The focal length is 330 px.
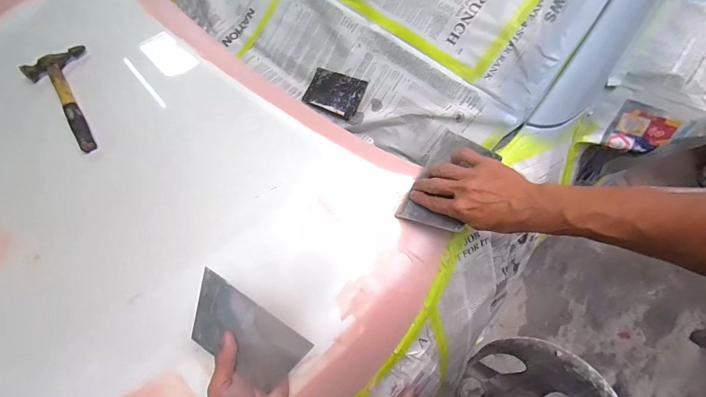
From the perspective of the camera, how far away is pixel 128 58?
623mm

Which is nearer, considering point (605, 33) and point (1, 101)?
point (605, 33)

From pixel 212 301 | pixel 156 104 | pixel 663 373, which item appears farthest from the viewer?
pixel 663 373

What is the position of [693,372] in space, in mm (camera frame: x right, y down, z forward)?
(1499, 769, 1456)

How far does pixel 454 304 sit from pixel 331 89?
425mm

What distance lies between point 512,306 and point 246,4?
167.1cm

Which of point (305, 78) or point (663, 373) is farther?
point (663, 373)

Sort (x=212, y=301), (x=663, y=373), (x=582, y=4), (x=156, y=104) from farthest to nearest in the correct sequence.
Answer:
(x=663, y=373) > (x=156, y=104) > (x=582, y=4) > (x=212, y=301)

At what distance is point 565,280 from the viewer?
1616mm

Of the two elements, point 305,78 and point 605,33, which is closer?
point 605,33

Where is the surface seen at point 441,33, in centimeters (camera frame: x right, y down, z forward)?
(14.0, -26.3, 52.7)

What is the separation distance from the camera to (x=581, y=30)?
1.520 ft

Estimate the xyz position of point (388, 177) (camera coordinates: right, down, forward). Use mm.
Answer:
(55, -33, 509)

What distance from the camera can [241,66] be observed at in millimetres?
608

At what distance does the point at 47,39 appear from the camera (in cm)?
64.5

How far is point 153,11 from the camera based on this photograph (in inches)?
26.57

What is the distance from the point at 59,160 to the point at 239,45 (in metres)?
0.390

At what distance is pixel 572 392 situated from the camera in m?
0.906

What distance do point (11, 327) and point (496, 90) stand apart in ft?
2.717

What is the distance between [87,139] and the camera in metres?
0.553

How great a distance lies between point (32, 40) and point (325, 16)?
1.881 feet

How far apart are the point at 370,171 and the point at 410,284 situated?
181 millimetres

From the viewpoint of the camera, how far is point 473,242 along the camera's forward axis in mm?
487
